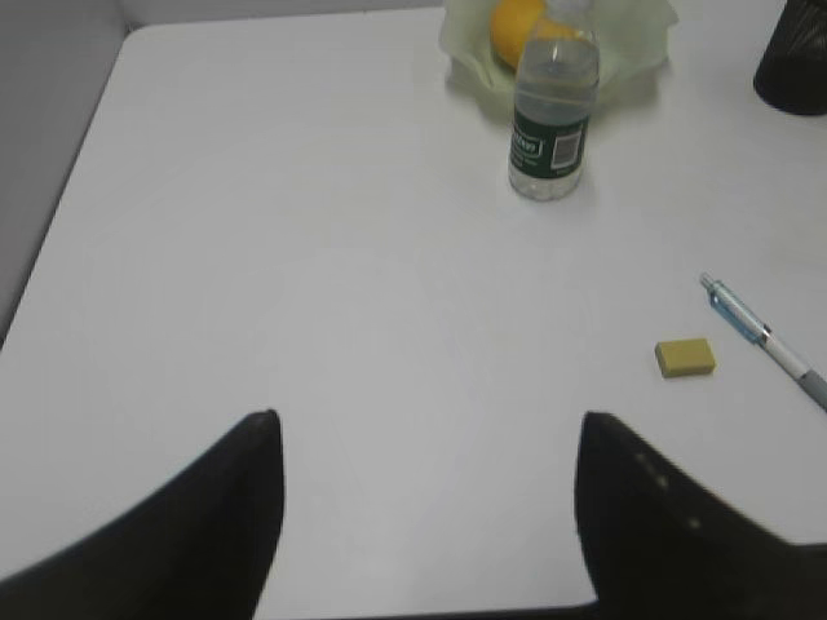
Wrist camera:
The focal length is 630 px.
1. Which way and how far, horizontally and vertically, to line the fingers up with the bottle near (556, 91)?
right 3.7 inches, up 1.8 inches
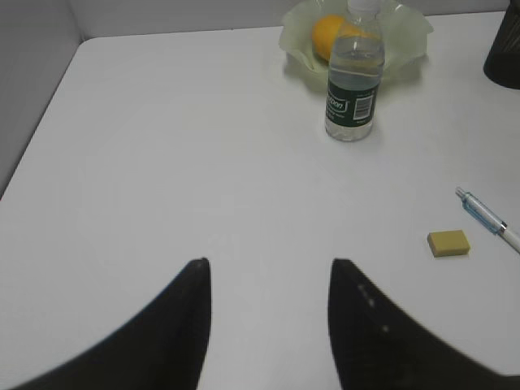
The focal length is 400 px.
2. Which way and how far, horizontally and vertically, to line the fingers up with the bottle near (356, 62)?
right 3.8 inches, up 1.6 inches
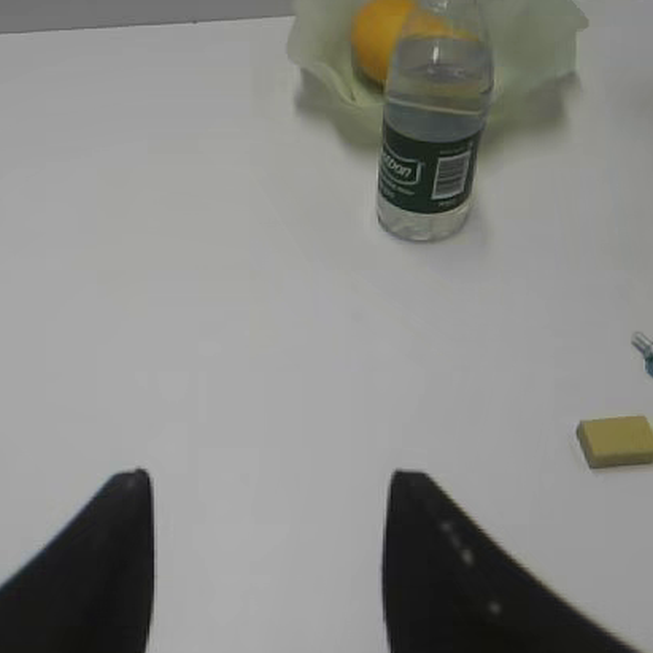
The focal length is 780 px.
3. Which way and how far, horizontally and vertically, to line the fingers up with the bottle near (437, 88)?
right 3.8 inches, up 1.6 inches
